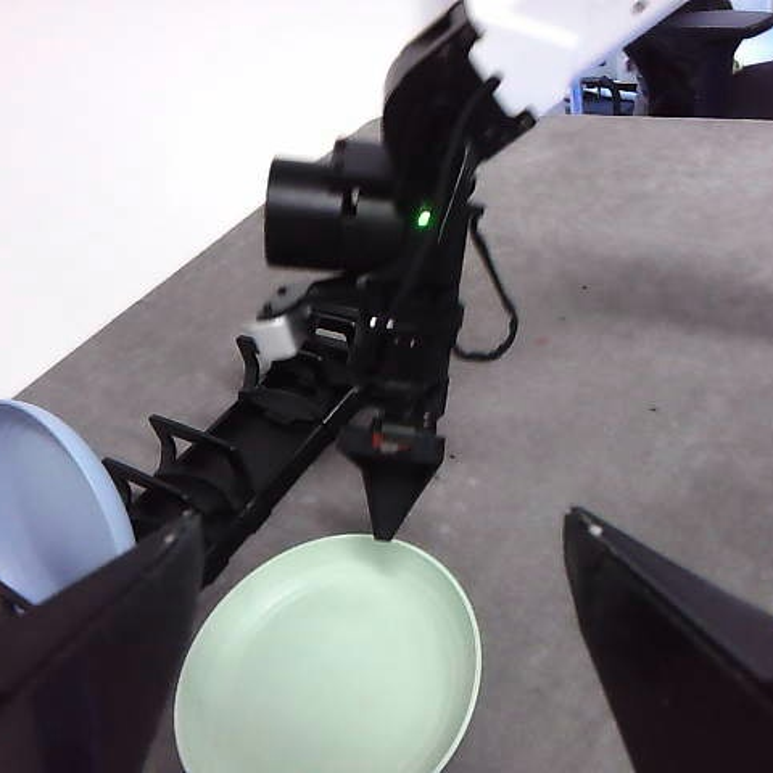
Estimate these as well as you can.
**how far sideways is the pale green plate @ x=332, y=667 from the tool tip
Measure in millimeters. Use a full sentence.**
Centering the tool tip on the pale green plate @ x=332, y=667 calls for a sideways translation of 35 mm to the left.

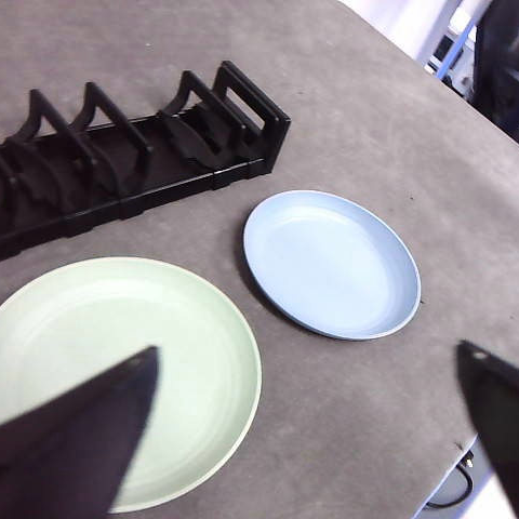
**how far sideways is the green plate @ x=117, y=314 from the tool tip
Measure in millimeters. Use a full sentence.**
Centering the tool tip on the green plate @ x=117, y=314 calls for a sideways translation of 158 mm to the left.

